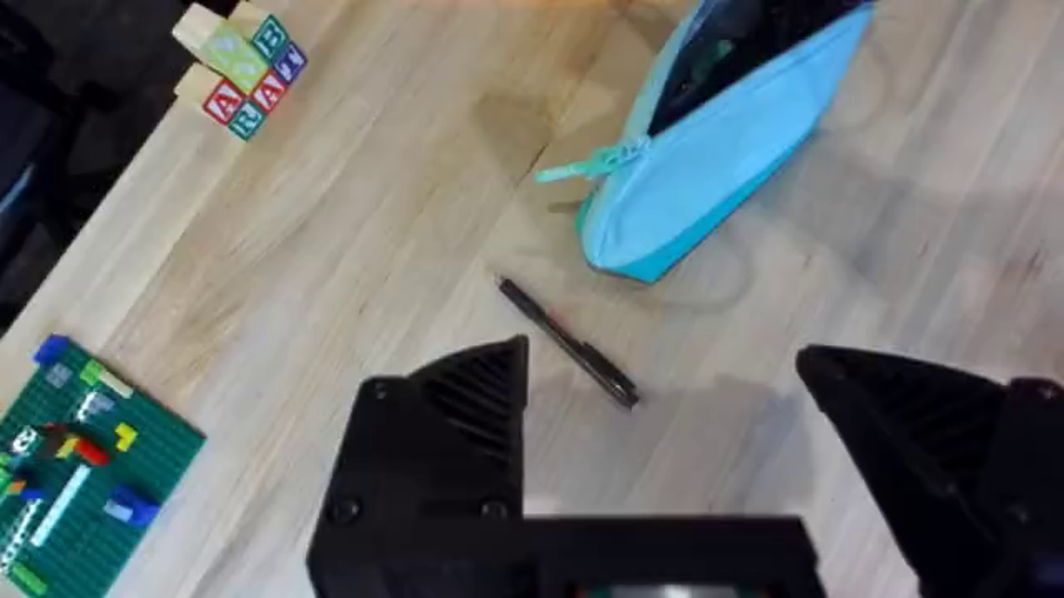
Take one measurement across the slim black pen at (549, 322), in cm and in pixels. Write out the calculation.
Actual size ≈ 13.3 cm
Opposite edges: (499, 275), (636, 403)
Size in the image = sqrt((636 - 499)^2 + (403 - 275)^2) = 187 px
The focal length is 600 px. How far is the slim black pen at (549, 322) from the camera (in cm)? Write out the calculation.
Distance from the camera = focal length * actual size / size in the image = 600 * 13.3 / 187 = 42.7 cm
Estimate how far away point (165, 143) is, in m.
0.524
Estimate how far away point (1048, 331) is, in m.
0.392
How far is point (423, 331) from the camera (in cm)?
44.9
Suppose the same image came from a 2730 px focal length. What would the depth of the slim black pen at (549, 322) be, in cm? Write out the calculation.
Distance from the camera = focal length * actual size / size in the image = 2730 * 13.3 / 187 = 194.2 cm
